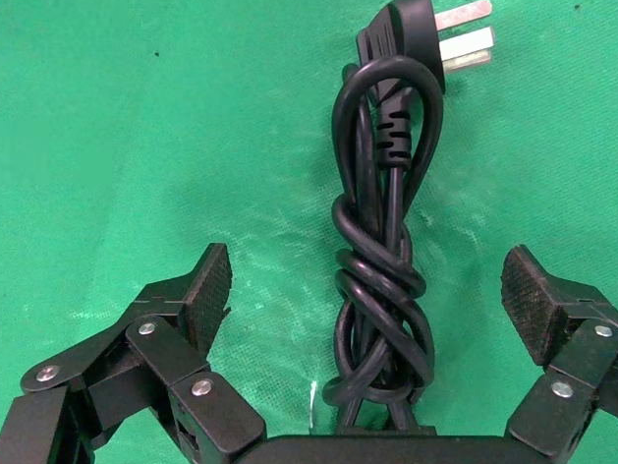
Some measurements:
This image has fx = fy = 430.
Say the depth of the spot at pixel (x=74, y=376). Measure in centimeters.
9.5 centimeters
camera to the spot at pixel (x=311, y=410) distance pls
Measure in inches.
7.3 inches
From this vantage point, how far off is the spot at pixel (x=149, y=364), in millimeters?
95 millimeters
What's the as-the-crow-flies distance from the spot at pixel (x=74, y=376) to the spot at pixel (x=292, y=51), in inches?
5.5 inches
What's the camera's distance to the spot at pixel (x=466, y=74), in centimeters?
16.7 centimeters
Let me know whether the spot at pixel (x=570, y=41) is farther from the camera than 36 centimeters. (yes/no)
no
